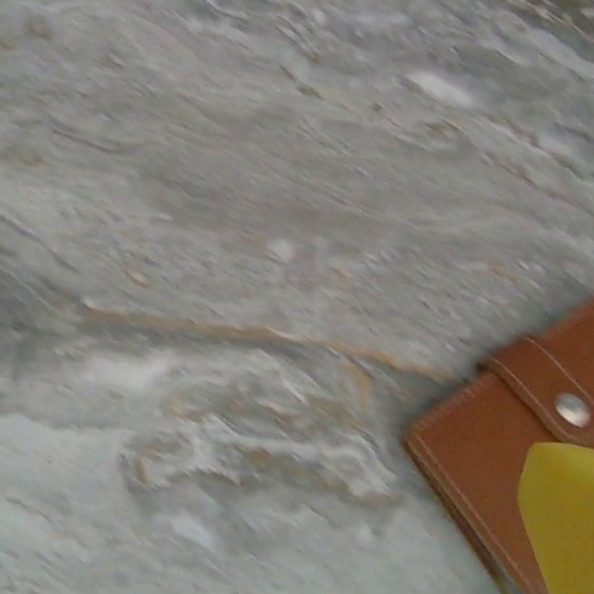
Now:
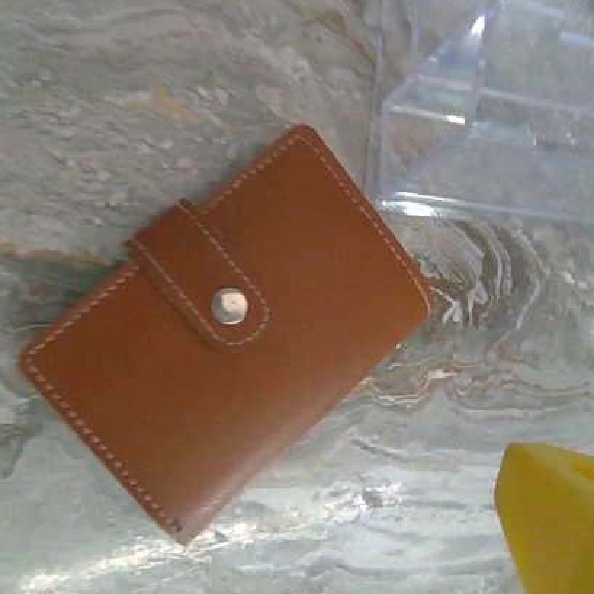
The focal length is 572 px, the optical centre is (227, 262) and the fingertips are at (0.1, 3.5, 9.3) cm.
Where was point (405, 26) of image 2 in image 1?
out of view
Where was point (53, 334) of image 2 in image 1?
[435, 418]
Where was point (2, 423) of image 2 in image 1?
[377, 491]
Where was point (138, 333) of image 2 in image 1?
[499, 424]
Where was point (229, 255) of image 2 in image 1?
[568, 372]
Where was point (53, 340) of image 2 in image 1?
[435, 423]
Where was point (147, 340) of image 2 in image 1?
[506, 430]
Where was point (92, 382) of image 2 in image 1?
[464, 458]
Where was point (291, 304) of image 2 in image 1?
out of view
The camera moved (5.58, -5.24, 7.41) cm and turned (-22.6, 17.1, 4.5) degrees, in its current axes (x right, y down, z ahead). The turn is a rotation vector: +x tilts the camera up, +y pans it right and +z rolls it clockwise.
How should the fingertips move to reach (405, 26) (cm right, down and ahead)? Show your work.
Same point in image 1: out of view, so can't triangulate
Depth ≈ 19.3 cm
Right of the camera = (x - centre x) · depth / focal length = (405 - 227) · 19.3 / 572 = 6.0 cm
Down from the camera = (y - centre y) · depth / focal length = (26 - 262) · 19.3 / 572 = -8.0 cm
Offset = (right, down, depth) - fingertips = (6.0, -8.0, 19.3) - (0.1, 3.5, 9.3) = (5.9, -11.5, 10.0) cm
Would closing now pinch that exact spot? no
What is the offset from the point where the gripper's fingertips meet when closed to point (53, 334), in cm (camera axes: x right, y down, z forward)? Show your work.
Same point in image 1: (435, 418)
Lens distortion: small
Corrected for the turn = (435, 418) rotated by (22.6, -17.1, -4.5) degrees = (253, 176)
Disparity in x = 253 - 53 = 200 px
Pixels from centre = 253 - 227 = 26 px
Depth = (focal length · move right - pixels from centre · move ahead) / disparity = (572 · 5.58 - 26 · 7.41) / 200 = (3191.76 - 192.66) / 200 = 2999.1 / 200 = 15.0 cm
Right of the camera = (x - centre x) · depth / focal length = (53 - 227) · 15.0 / 572 = -4.6 cm
Down from the camera = (y - centre y) · depth / focal length = (334 - 262) · 15.0 / 572 = 1.9 cm
Offset = (right, down, depth) - fingertips = (-4.6, 1.9, 15.0) - (0.1, 3.5, 9.3) = (-4.7, -1.6, 5.7) cm
Would closing now pinch that exact spot? no
